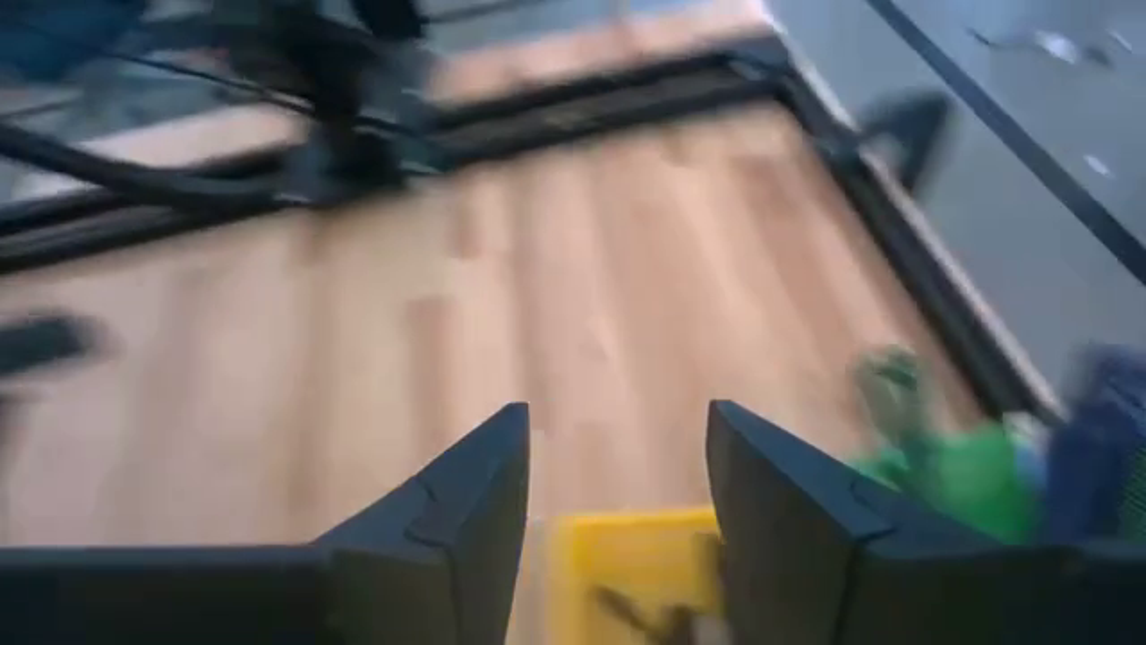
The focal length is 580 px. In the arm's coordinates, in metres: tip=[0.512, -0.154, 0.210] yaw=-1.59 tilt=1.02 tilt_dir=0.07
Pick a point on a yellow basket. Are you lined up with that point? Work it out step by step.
Yellow basket: pixel (638, 554)
Spot straight below the gripper: (653, 634)
Offset right in the image ≈ -0.005 m
Offset up in the image ≈ 0.030 m
Image right, in the arm's axes = (cos(yaw), sin(yaw)) = (cos(-1.59), sin(-1.59)) = (-0.019, -1.000)
Image up, in the arm's axes = (-sin(yaw), cos(yaw)) = (1.000, -0.019)
Move = offset right * image right + offset up * image up = -0.005 * (-0.019, -1.000) + 0.030 * (1.000, -0.019) = (0.030, 0.004) m
New position = tip + move = (0.512, -0.154) + (0.030, 0.004) = (0.542, -0.150) m
Distance to move = sqrt(0.030^2 + 0.004^2) = 0.030 m
Lined up (within 0.02 m)? 0.030 >= 0.02, so no
